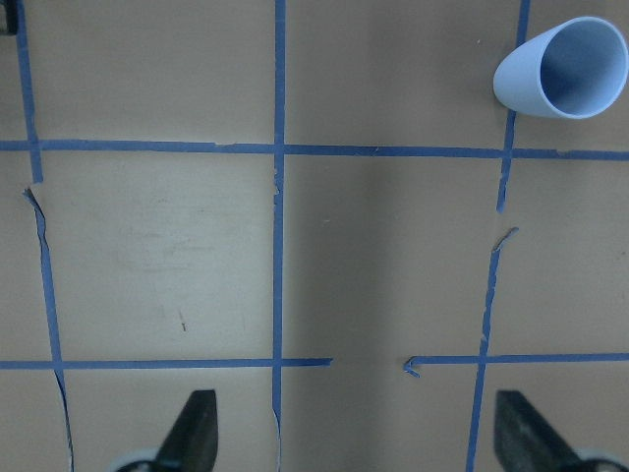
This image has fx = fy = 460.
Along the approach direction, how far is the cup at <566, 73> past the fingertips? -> 29.9 cm
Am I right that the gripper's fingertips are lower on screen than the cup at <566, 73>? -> Yes
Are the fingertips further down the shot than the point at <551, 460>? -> No
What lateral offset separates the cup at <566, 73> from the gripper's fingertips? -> Right: 22.4 cm
